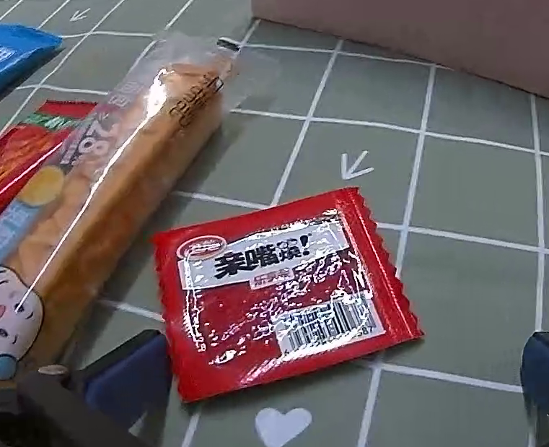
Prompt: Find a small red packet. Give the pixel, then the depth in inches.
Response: (282, 294), 6 in

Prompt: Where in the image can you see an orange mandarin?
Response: I can't spot any orange mandarin.

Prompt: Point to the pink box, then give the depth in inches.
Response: (448, 12), 8 in

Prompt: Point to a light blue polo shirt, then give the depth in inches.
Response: I don't see the light blue polo shirt anywhere in the frame.

